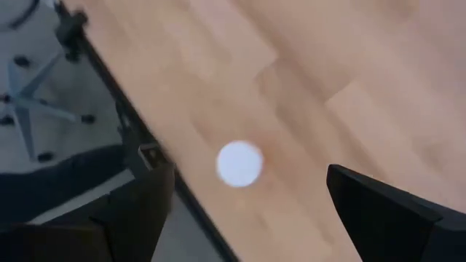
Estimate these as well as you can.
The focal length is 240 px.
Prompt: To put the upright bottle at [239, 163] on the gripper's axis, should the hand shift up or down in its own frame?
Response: down

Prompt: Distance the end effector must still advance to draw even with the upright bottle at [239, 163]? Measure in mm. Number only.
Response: 111

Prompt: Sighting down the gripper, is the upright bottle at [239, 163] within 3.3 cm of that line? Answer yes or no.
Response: No

